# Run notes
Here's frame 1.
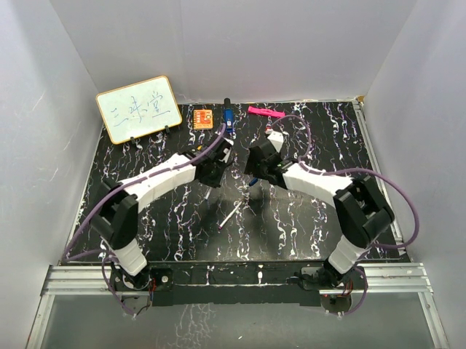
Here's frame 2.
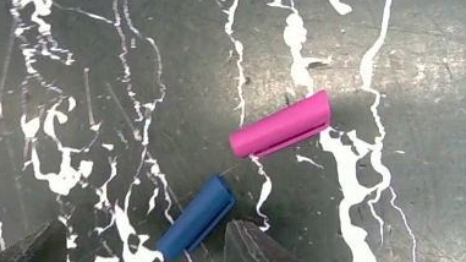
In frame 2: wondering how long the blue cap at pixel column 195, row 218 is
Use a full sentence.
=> At full length, the blue cap at pixel column 195, row 218 measures close to 0.043 m.
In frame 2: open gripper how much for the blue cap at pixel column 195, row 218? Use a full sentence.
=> The real width of the blue cap at pixel column 195, row 218 is roughly 0.015 m.
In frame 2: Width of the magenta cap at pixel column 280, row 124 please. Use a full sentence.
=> The real-world width of the magenta cap at pixel column 280, row 124 is close to 0.015 m.
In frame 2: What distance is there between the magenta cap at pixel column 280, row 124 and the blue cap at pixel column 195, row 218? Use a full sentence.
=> In the real scene, the magenta cap at pixel column 280, row 124 and the blue cap at pixel column 195, row 218 are separated by 0.053 m, point to point.
